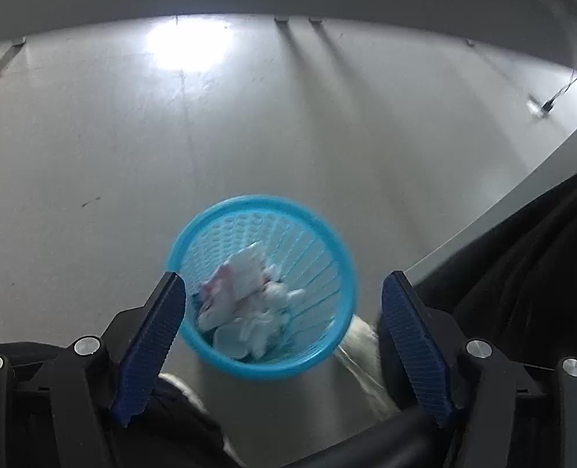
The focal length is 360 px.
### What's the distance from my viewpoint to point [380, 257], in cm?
84.7 cm from the camera.

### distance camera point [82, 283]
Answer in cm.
About 64.4 cm from the camera.

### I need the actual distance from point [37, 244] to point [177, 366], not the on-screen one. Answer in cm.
The distance is about 40.6 cm.

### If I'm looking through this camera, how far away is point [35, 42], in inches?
Around 34.5 in.

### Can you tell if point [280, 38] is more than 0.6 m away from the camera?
Yes

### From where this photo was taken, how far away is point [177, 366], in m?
Somewhere near 0.628 m.

